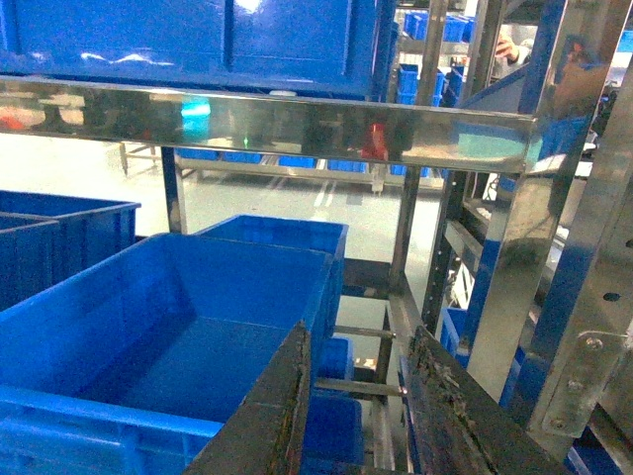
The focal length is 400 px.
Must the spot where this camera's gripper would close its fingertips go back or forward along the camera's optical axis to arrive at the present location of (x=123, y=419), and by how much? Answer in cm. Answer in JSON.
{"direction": "forward", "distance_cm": 17.9}

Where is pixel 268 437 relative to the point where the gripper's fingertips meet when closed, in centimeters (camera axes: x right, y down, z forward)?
(-1.8, 0.8, -3.7)

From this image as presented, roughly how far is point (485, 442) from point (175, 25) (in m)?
0.363

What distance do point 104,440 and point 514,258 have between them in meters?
0.327

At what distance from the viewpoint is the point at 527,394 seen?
1.303 ft

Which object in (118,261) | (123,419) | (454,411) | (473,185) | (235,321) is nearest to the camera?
(454,411)

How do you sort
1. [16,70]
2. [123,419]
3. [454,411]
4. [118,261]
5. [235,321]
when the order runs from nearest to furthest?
[454,411] → [123,419] → [16,70] → [118,261] → [235,321]

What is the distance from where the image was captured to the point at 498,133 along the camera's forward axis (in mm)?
261

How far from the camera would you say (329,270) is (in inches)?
24.18

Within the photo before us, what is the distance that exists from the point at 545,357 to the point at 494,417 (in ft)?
1.184

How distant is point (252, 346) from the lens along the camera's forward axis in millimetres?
676

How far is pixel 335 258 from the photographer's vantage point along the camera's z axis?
703mm

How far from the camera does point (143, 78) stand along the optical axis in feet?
1.101

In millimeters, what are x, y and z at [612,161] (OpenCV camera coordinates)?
(222, -66, 301)

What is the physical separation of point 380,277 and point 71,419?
34.89 inches

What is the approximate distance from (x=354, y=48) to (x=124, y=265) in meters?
0.477

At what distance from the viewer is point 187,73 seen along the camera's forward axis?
0.328 metres

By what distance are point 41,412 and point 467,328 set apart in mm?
347

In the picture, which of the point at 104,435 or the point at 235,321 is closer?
the point at 104,435

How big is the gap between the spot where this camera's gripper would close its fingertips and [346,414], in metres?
0.935

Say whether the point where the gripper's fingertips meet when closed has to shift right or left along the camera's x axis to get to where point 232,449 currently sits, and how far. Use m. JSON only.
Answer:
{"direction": "left", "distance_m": 0.023}

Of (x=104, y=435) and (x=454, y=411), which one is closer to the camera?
(x=454, y=411)

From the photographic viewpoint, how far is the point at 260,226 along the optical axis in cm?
113.0

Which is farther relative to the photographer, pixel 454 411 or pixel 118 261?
pixel 118 261

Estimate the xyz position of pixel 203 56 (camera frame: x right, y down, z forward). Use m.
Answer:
(-0.097, -0.156, 0.323)

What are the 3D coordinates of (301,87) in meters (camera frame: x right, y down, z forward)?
(-0.017, -0.129, 0.320)

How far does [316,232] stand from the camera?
3.688 feet
